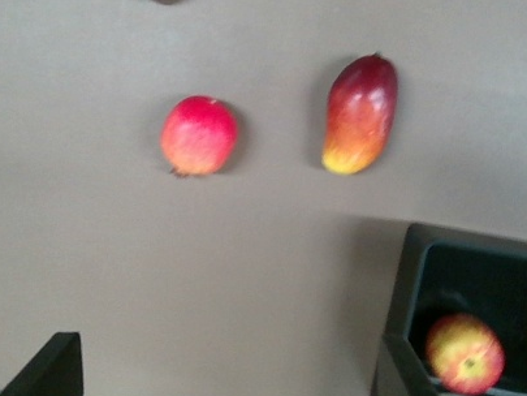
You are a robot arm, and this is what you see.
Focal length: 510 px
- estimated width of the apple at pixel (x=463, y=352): 7.1 centimetres.
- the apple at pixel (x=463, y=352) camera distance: 50.1 centimetres.
